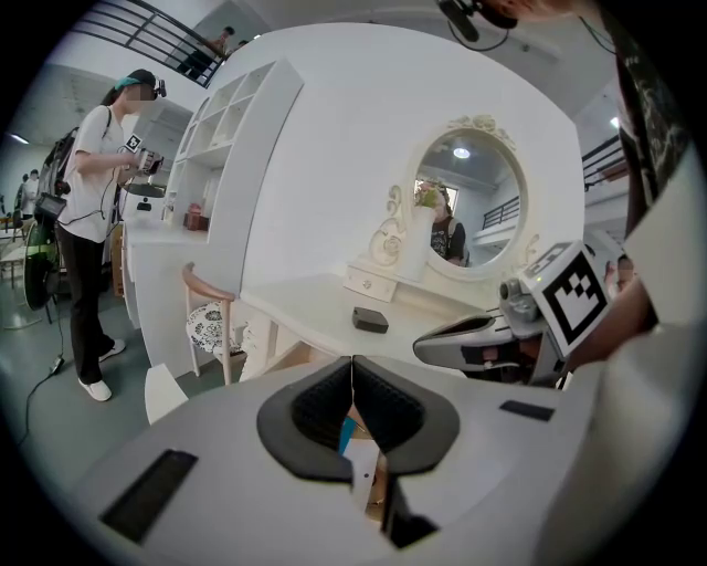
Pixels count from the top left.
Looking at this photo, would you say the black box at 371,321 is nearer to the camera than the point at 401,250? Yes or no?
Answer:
yes
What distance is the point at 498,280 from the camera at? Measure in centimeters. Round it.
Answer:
51 centimeters
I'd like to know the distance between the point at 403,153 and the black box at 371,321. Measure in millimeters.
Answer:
676 millimeters
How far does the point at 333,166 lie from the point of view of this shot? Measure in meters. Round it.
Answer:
0.68 meters
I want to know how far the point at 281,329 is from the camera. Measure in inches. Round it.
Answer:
13 inches
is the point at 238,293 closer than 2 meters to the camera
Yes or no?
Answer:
yes
